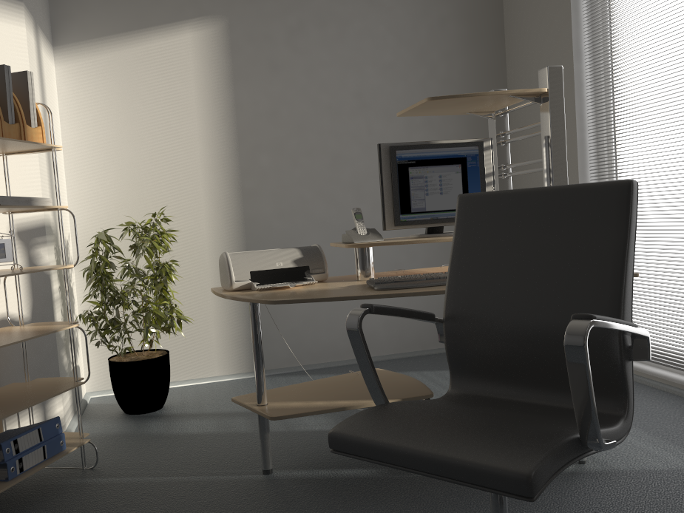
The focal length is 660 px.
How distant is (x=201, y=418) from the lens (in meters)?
3.46

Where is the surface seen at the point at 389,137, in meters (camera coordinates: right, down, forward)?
(0.32, -0.81, 4.49)

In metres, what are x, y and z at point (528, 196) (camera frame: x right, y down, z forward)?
(0.49, -0.16, 1.73)

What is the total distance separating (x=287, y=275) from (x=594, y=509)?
4.79ft

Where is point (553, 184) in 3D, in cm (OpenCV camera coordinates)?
(88, -30, 272)

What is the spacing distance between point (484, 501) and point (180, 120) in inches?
117

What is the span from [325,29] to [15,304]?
2.59m

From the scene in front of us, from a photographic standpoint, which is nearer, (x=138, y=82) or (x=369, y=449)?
(x=369, y=449)

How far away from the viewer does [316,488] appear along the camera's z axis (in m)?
2.44

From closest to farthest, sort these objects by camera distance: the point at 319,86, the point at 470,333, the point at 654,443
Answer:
the point at 470,333
the point at 654,443
the point at 319,86

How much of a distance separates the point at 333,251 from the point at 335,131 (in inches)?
31.6

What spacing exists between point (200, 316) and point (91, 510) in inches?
75.2

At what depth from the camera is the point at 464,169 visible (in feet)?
9.44

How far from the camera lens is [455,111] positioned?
121 inches

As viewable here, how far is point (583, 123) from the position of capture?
3954 mm

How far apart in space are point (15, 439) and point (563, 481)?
2010 mm

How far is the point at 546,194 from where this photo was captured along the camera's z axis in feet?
5.55

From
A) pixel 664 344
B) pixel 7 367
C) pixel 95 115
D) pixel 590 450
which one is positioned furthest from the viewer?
pixel 95 115

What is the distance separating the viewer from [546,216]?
1680 mm

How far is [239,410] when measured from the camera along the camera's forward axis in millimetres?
3547

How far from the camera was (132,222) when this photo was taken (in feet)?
12.6

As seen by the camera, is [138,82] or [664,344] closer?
[664,344]

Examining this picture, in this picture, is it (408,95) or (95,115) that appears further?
(408,95)
